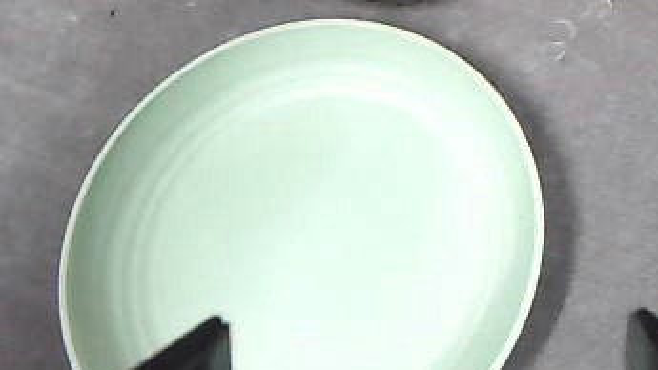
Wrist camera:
Prompt: The distance from the gripper fingertips to the plate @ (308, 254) is what? Measure in centimeters.
Response: 24

